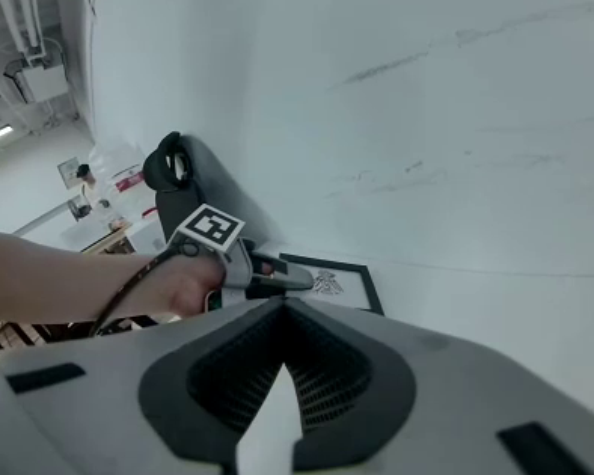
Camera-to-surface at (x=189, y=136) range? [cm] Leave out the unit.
58.5
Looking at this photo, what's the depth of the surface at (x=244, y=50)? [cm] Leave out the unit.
30.1
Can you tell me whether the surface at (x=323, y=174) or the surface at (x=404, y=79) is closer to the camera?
surface at (x=404, y=79)
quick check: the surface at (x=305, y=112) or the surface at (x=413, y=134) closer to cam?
surface at (x=413, y=134)
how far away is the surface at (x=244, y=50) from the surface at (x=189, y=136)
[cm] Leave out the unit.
36.9
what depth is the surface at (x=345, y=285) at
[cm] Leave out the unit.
35.2
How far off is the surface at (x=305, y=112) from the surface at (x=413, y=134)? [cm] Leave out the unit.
16.7
